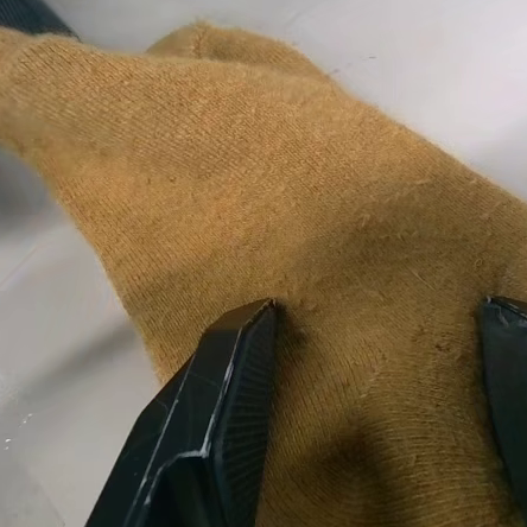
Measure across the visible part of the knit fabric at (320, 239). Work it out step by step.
Actual size ≈ 7.7 cm
Opposite edges: (151, 353), (447, 155)
Size in pixels = √((447 − 151)² + (353 − 155)²) = 356 px
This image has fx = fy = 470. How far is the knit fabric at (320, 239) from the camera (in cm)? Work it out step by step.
Distance = focal length × actual size / size in pixels = 470 × 7.7 / 356 = 10.2 cm
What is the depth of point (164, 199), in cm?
10.2
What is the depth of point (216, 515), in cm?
6.2
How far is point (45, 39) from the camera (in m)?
0.095
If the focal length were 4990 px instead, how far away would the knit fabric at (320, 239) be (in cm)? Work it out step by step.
Distance = focal length × actual size / size in pixels = 4990 × 7.7 / 356 = 107.9 cm
